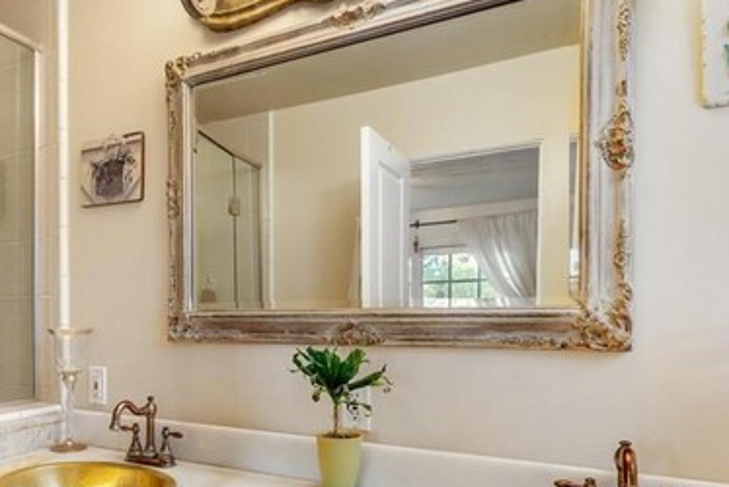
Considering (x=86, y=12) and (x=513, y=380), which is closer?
(x=513, y=380)

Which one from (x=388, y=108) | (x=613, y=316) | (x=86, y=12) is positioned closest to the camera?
(x=613, y=316)

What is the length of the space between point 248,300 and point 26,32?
1294mm

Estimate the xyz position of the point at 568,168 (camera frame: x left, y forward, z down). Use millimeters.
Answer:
(-376, 1179, -135)

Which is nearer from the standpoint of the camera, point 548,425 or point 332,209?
point 548,425

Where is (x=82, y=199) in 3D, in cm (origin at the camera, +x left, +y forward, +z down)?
(90, 166, -14)

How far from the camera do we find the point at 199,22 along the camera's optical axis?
1.54 metres

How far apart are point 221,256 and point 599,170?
89cm

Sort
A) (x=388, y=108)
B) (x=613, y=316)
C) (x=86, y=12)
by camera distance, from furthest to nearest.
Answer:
1. (x=86, y=12)
2. (x=388, y=108)
3. (x=613, y=316)

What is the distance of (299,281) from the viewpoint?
1372mm

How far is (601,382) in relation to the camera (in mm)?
1124

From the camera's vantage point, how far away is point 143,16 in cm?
164

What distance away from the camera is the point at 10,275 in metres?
1.67

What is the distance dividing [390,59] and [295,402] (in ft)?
2.74

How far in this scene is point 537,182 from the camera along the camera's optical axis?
1.21 metres

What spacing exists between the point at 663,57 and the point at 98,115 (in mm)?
1458

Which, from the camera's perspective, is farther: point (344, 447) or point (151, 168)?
point (151, 168)

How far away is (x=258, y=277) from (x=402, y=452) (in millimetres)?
559

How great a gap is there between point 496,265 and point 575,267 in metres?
0.15

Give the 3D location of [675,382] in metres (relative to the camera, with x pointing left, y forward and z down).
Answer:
(-0.54, 1.09, 0.26)

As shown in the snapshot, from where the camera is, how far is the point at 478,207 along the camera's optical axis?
1243 mm

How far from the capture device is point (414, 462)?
1.19 meters

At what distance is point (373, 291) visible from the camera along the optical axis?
130 centimetres
